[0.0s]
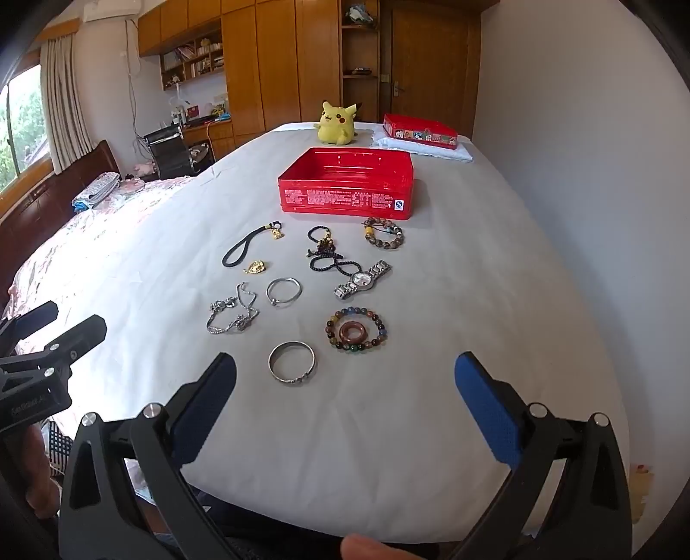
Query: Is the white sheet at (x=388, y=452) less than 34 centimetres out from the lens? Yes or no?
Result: Yes
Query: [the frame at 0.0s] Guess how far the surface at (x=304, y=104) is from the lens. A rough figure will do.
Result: 191 centimetres from the camera.
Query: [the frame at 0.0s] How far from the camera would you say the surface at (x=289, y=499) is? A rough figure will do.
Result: Estimated at 16 centimetres.
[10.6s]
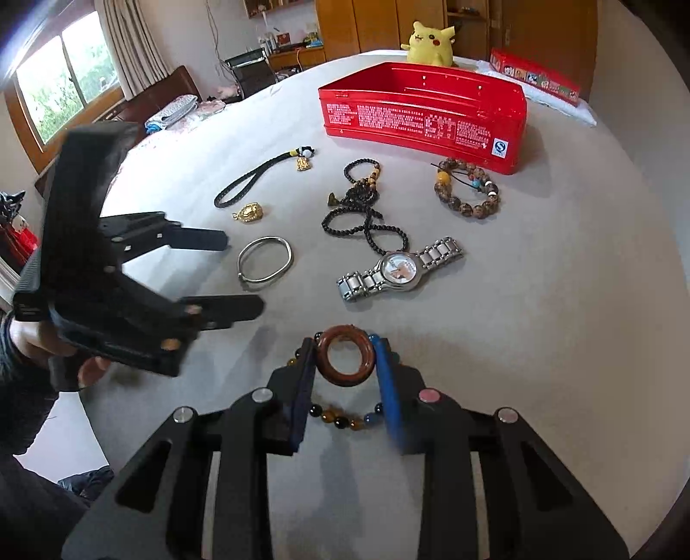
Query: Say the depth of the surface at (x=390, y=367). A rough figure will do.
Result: Around 10 centimetres.
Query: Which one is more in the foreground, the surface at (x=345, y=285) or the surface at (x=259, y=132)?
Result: The surface at (x=345, y=285) sits closer.
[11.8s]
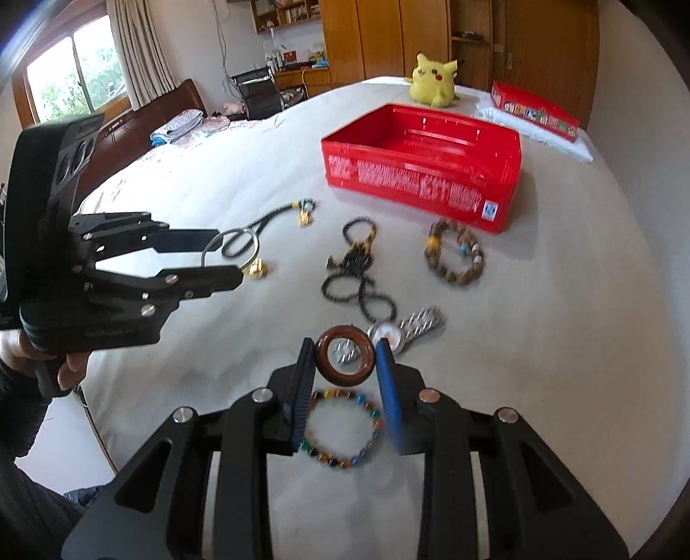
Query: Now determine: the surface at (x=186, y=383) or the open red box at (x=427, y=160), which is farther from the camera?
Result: The open red box at (x=427, y=160) is deeper.
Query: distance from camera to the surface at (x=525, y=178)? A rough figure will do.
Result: 34 centimetres.
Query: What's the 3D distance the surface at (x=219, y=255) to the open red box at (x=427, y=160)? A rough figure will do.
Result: Looks like 26 centimetres.
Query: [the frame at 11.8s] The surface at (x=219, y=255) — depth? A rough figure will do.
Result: 29 centimetres from the camera.
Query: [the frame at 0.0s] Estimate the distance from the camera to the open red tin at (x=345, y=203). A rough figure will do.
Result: The open red tin at (x=345, y=203) sits about 45 centimetres away.
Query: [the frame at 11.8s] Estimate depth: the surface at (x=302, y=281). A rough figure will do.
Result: 25 centimetres, roughly.
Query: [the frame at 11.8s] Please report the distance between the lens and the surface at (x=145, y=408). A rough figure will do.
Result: Somewhere near 18 centimetres.
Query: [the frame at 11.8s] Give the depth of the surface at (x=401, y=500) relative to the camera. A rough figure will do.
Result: Around 13 centimetres.
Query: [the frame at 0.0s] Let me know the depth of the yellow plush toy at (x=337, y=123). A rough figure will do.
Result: Close to 76 centimetres.
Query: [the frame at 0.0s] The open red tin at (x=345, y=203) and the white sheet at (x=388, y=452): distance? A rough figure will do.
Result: About 39 centimetres apart.
